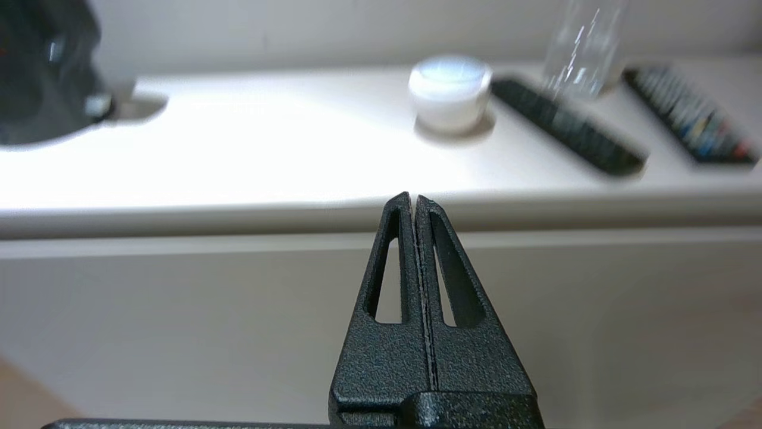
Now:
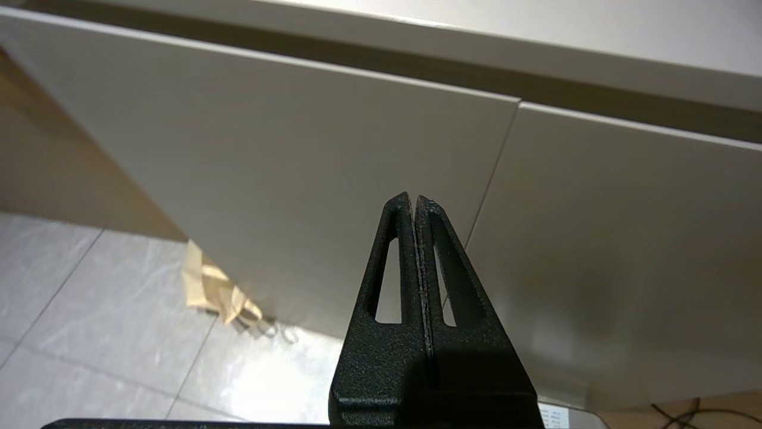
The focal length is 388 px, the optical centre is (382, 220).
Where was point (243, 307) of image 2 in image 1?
out of view
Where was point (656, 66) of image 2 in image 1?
[494, 201]
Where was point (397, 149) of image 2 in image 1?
[321, 300]
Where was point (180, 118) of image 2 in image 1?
[109, 314]
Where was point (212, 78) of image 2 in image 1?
[140, 273]
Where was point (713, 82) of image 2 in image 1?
[537, 205]
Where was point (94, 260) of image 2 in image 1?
out of view
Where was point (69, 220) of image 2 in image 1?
out of view
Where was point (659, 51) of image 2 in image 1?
[493, 190]
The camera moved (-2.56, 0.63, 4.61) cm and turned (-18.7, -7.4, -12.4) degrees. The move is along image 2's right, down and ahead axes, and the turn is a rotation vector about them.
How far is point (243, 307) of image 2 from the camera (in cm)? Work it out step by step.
In image 1: out of view, so can't triangulate
Depth by eye ≈ 105.0 cm
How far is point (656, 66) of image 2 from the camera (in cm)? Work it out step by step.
In image 1: (494, 201)
Lens distortion: small
Without the rotation = (494, 201) rotated by (18.7, 7.4, 12.4) degrees = (576, 98)
Shift in x = 576 - 656 = -80 px
Pixels from centre = 576 - 382 = 194 px
Depth = (focal length · move right - pixels from centre · move ahead) / shift = (388 · (-2.56) - 194 · 4.61) / (-80) = (-993.28 - 894.34) / (-80) = -1887.62 / (-80) = 23.6 cm
